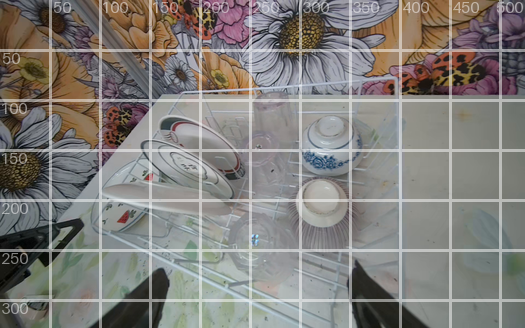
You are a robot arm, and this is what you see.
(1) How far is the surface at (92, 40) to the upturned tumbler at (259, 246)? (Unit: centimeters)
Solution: approximately 81.3 centimetres
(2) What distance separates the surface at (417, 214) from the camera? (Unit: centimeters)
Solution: approximately 28.0 centimetres
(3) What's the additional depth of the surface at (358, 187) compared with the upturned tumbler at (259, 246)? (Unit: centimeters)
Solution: approximately 10.8 centimetres
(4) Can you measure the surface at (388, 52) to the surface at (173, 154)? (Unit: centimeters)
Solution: approximately 45.0 centimetres
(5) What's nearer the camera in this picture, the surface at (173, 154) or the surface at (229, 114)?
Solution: the surface at (173, 154)
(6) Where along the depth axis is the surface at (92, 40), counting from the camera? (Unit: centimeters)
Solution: approximately 59.2 centimetres
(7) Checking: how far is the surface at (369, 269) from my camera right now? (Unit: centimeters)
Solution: approximately 26.3 centimetres
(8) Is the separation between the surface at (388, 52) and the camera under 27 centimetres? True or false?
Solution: false
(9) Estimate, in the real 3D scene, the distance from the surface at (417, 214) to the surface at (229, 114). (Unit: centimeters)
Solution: approximately 47.9 centimetres
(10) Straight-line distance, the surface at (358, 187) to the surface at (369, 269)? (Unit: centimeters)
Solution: approximately 12.3 centimetres
